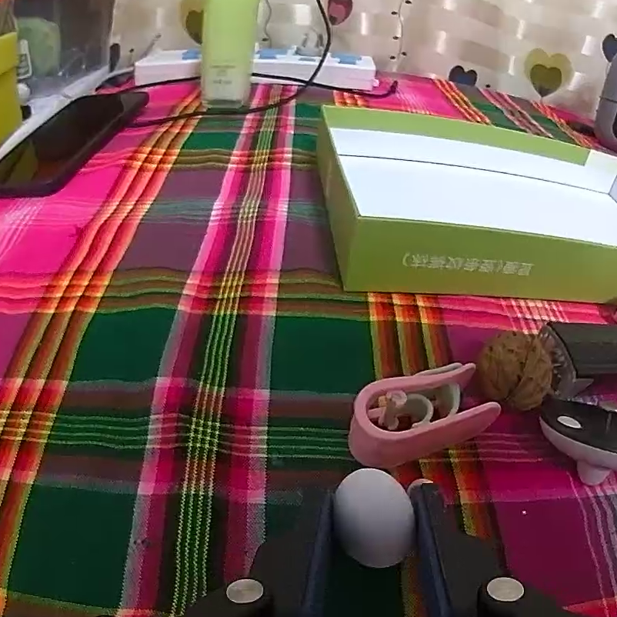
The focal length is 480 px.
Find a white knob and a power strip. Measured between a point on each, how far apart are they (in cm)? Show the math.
White knob: at (374, 527), depth ≈ 11.0 cm
Power strip: at (295, 68), depth ≈ 39.7 cm
Difference in the image plane ≈ 35.5 cm
Depth difference = 39.7 - 11.0 = 28.7 cm
Straight-line distance = sqrt(difference in the image plane^2 + depth difference^2) = sqrt(35.5^2 + 28.7^2) = 45.7 cm
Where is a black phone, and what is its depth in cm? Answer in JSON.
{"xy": [65, 145], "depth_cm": 24.7}
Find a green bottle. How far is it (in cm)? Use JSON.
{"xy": [230, 25], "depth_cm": 28.5}
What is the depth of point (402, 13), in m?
0.473
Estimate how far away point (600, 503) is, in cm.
14.4
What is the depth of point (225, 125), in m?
0.310
